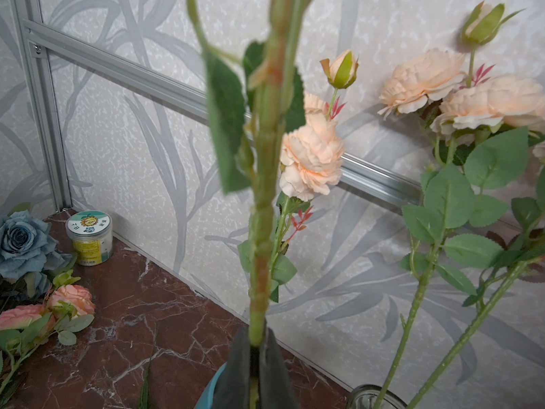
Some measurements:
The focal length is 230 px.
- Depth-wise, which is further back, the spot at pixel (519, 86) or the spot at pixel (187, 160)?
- The spot at pixel (187, 160).
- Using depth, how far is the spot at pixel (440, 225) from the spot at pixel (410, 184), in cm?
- 7.7 cm.
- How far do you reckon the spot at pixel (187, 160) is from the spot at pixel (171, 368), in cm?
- 35.7 cm.
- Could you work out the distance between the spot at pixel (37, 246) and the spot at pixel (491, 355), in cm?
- 74.8 cm.
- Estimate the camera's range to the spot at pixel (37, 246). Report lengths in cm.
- 35.0 cm.
